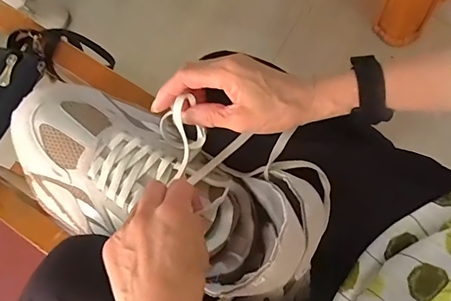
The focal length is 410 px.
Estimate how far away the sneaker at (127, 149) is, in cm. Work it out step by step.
Edges: (13, 145), (329, 213)
Actual size parallel to the image plane ~ 29.9 cm
Size in pixels = sqrt((329 - 13)**2 + (213 - 145)**2) = 323 px
Distance = focal length * actual size / size in pixels = 410 * 29.9 / 323 = 38.0 cm
